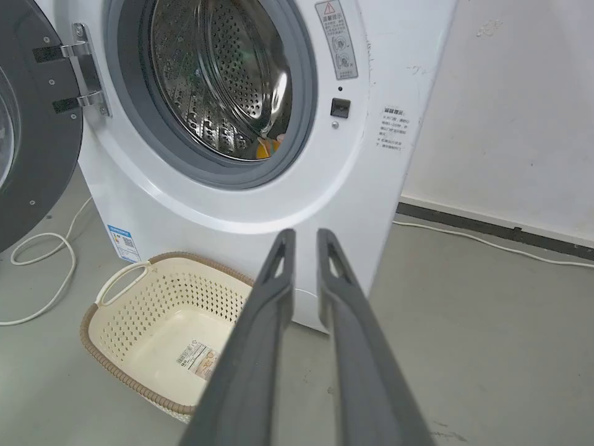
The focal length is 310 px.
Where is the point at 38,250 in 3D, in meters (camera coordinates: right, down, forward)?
(-0.721, 0.077, 0.824)

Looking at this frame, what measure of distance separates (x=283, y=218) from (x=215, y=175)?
138mm

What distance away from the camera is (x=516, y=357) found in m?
0.63

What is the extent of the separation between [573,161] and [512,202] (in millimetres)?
174

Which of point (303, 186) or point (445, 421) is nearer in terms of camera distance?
point (303, 186)

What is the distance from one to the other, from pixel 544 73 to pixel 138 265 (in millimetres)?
980

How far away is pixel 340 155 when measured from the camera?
0.41 m

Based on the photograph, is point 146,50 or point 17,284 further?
point 17,284

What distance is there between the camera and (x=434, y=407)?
0.56 metres

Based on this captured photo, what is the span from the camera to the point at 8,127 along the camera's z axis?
365mm

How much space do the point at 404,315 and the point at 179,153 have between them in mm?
599

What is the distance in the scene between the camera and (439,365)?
24.40 inches

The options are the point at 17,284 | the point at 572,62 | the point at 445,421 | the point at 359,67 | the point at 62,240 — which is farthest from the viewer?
the point at 62,240

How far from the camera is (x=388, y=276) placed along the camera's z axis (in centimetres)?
80.7

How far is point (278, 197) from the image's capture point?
49.1 cm

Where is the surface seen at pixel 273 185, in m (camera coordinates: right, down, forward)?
(-0.037, -0.059, 0.482)

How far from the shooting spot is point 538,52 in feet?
2.15

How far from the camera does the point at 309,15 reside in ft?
1.08

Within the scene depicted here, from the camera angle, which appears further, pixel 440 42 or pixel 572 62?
pixel 572 62

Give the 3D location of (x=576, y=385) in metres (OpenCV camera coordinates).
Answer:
(0.570, 0.331, 0.584)

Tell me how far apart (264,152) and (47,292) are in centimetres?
62.5

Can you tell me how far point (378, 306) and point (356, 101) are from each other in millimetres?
520

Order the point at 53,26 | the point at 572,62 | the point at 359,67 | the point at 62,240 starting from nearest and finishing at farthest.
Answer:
the point at 359,67 → the point at 53,26 → the point at 572,62 → the point at 62,240
